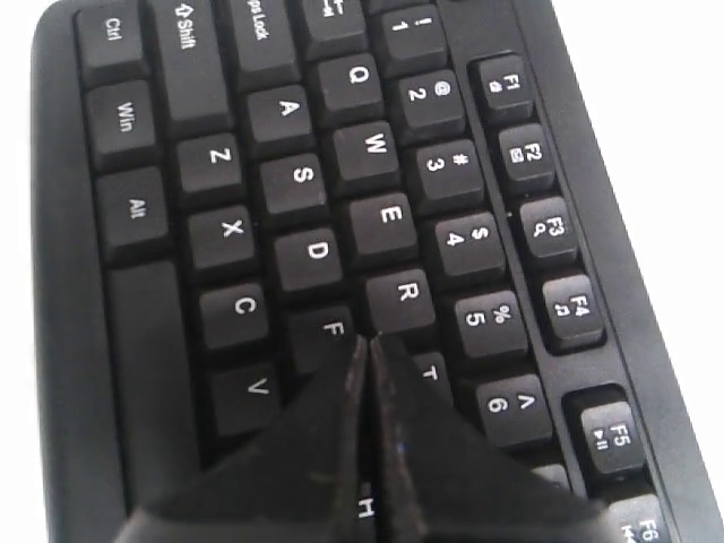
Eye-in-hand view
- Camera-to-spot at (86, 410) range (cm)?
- approximately 12.7 centimetres
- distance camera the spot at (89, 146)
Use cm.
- approximately 14.1 centimetres
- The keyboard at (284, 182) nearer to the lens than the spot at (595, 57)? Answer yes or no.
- yes
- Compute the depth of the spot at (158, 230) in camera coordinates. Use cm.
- approximately 13.3 centimetres
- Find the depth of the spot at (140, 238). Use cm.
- approximately 13.3 centimetres
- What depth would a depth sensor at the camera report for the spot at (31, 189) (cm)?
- approximately 14.4 centimetres
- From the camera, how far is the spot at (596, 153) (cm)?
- approximately 13.8 centimetres
